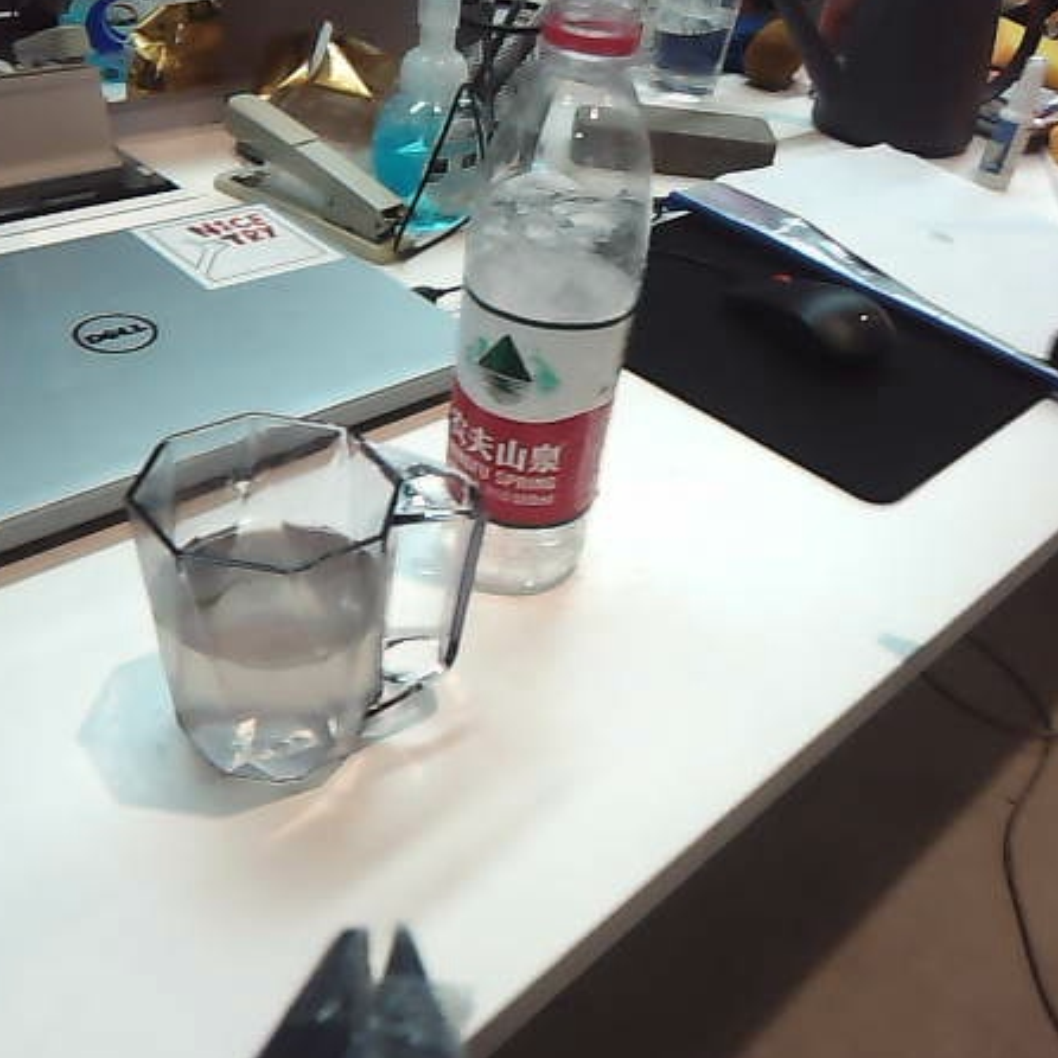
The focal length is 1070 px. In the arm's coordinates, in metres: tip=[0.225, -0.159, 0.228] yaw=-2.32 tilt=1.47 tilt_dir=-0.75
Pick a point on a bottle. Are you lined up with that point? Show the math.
Bottle: pixel (549, 307)
Spot straight below the gripper: below the picture
Offset right in the picture ~ 0.032 m
Offset up in the picture ~ 0.295 m
Picture right, in the arm's axes = (cos(yaw), sin(yaw)) = (cos(-2.32), sin(-2.32)) = (-0.681, -0.732)
Picture up, in the arm's axes = (-sin(yaw), cos(yaw)) = (0.732, -0.681)
Move = offset right * picture right + offset up * picture up = 0.032 * (-0.681, -0.732) + 0.295 * (0.732, -0.681) = (0.194, -0.224) m
Target = tip + move = (0.225, -0.159) + (0.194, -0.224) = (0.419, -0.383) m
Length of the move = sqrt(0.194**2 + (-0.224)**2) = 0.296 m
Lined up (within 0.02 m)? 0.296 >= 0.02, so no
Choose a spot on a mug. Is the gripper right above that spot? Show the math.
Mug: pixel (285, 594)
Spot straight below the gripper: below the picture
Offset right in the picture ~ -0.042 m
Offset up in the picture ~ 0.182 m
Picture right, in the arm's axes = (cos(yaw), sin(yaw)) = (cos(-2.32), sin(-2.32)) = (-0.681, -0.732)
Picture up, in the arm's axes = (-sin(yaw), cos(yaw)) = (0.732, -0.681)
Move = offset right * picture right + offset up * picture up = -0.042 * (-0.681, -0.732) + 0.182 * (0.732, -0.681) = (0.162, -0.093) m
Target = tip + move = (0.225, -0.159) + (0.162, -0.093) = (0.387, -0.252) m
Length of the move = sqrt(0.162**2 + (-0.093)**2) = 0.187 m
Lined up (within 0.02 m)? 0.187 >= 0.02, so no
